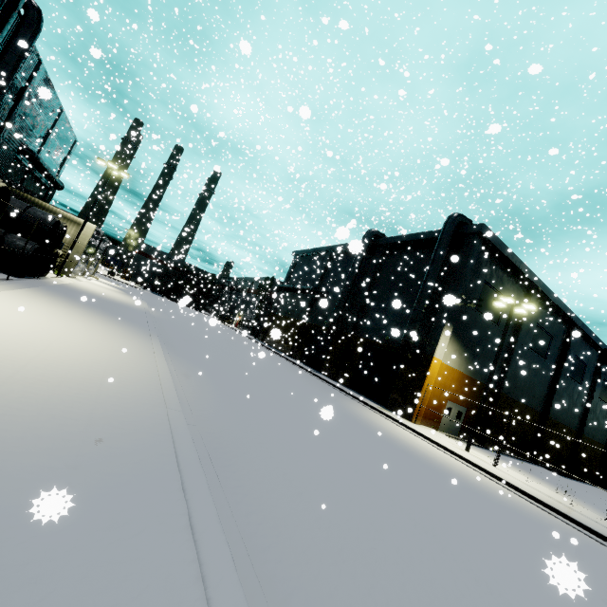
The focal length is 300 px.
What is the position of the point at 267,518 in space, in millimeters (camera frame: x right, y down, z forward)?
(-521, 3146, 4445)

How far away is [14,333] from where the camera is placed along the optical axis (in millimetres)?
6953

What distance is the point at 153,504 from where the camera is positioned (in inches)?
133

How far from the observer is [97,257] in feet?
125

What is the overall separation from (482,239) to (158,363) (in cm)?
2429

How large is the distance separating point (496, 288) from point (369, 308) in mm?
11087

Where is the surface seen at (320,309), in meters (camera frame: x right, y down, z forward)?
(2.09, 0.78, 38.22)

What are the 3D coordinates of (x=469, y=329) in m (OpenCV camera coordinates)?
(13.45, 2.12, 24.66)

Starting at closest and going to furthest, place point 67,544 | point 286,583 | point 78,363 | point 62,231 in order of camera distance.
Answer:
point 67,544 → point 286,583 → point 78,363 → point 62,231

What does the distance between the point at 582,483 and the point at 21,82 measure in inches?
2680

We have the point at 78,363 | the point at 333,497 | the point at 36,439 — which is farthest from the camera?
the point at 78,363

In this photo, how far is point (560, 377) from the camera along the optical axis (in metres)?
32.1

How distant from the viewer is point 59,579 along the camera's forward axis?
224cm

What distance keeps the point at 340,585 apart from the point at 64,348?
24.9 feet

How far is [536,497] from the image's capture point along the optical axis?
13.0 m

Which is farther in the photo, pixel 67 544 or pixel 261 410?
pixel 261 410

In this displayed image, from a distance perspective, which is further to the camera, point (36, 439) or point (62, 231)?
point (62, 231)

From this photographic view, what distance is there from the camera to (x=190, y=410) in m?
7.23

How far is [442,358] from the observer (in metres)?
22.6

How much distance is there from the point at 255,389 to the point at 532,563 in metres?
9.60

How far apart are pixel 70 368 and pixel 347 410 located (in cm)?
1405

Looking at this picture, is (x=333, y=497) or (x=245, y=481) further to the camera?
(x=333, y=497)

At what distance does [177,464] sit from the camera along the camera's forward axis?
437 cm
